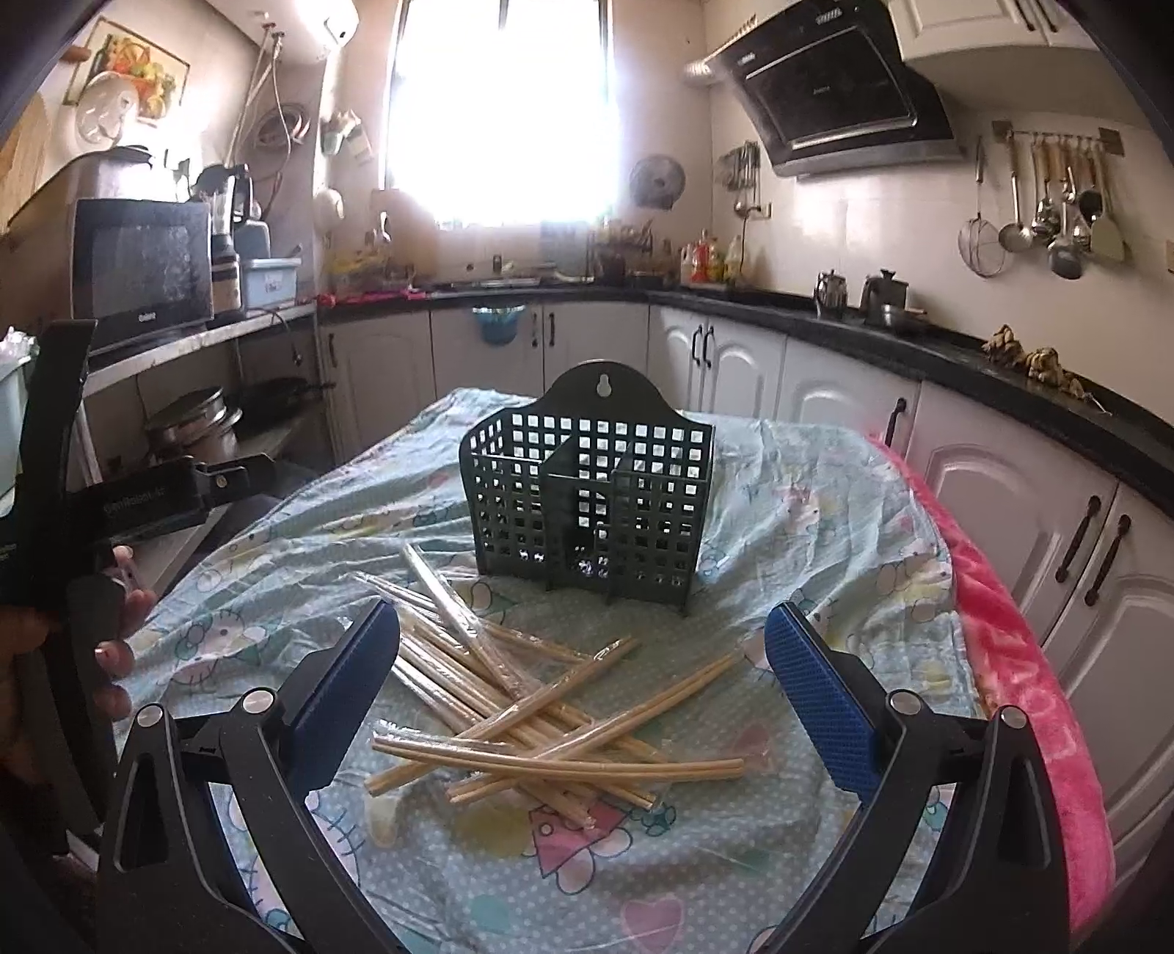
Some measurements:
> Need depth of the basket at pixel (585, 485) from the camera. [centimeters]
About 30.4 centimeters from the camera.
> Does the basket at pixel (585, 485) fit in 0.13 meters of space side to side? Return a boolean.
false
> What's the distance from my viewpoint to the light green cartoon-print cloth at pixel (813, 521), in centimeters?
The camera is 43.1 centimeters from the light green cartoon-print cloth at pixel (813, 521).
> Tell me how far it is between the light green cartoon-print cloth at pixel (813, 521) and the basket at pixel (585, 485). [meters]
I get 0.276 meters.
